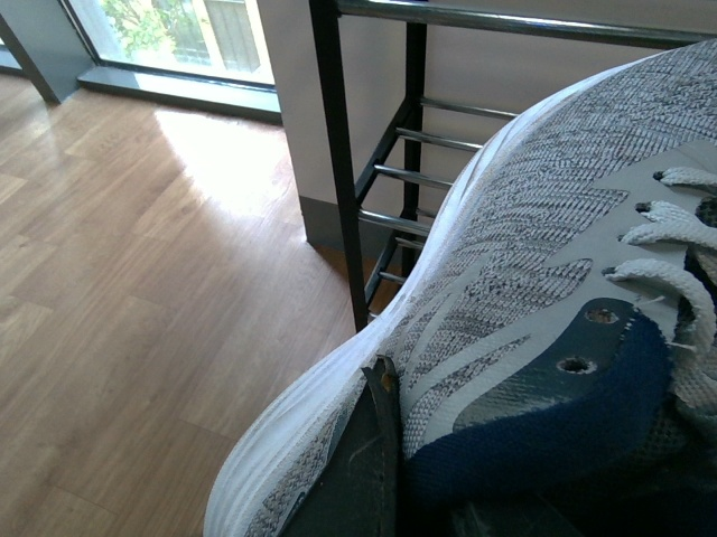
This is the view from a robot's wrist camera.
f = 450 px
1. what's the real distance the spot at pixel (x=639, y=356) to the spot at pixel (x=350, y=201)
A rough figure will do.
That's roughly 379 mm.
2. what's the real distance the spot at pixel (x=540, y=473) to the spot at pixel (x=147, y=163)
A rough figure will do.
That's roughly 1241 mm.
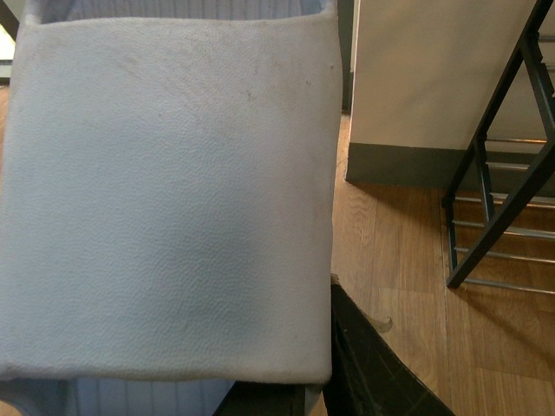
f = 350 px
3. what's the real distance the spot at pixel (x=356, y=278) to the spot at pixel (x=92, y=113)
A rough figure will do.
That's roughly 564 mm.
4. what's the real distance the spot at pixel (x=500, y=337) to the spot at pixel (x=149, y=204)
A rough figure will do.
That's roughly 617 mm.
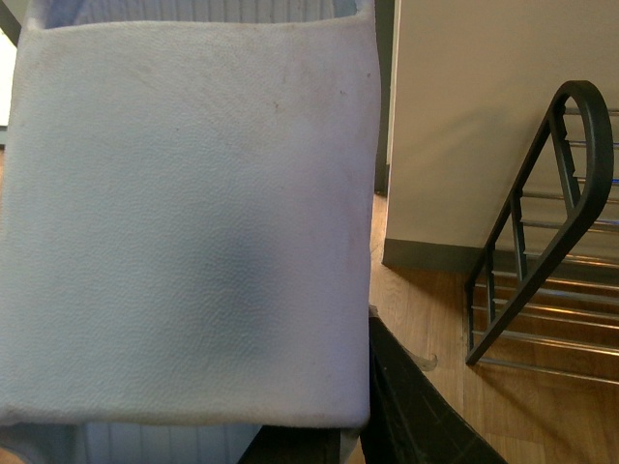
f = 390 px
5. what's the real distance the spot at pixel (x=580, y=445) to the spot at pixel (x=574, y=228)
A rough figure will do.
That's roughly 487 mm.
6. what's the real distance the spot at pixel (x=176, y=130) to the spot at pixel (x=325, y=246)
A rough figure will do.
That's roughly 32 mm.
